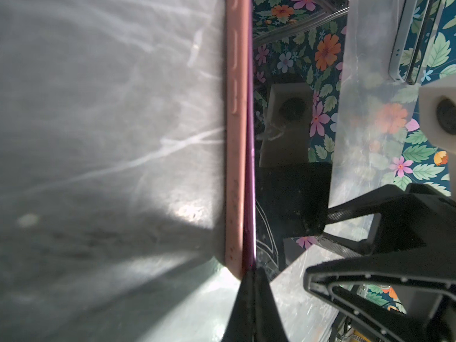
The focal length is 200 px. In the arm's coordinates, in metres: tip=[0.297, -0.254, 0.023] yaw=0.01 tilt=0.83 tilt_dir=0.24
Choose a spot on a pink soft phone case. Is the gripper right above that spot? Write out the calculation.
Pink soft phone case: pixel (236, 110)
Where the gripper would land: (231, 262)
Error right in the picture ≈ -0.002 m
Error up in the picture ≈ 0.073 m
Picture right, in the arm's axes = (cos(yaw), sin(yaw)) = (cos(0.01), sin(0.01)) = (1.000, 0.010)
Picture up, in the arm's axes = (-sin(yaw), cos(yaw)) = (-0.010, 1.000)
Move = error right × picture right + error up × picture up = -0.002 × (1.000, 0.010) + 0.073 × (-0.010, 1.000) = (-0.003, 0.073) m
Target = tip + move = (0.297, -0.254) + (-0.003, 0.073) = (0.294, -0.181) m
Length of the move = √((-0.003)² + 0.073²) = 0.073 m
Lined up (within 0.02 m)? 0.073 ≥ 0.02, so no
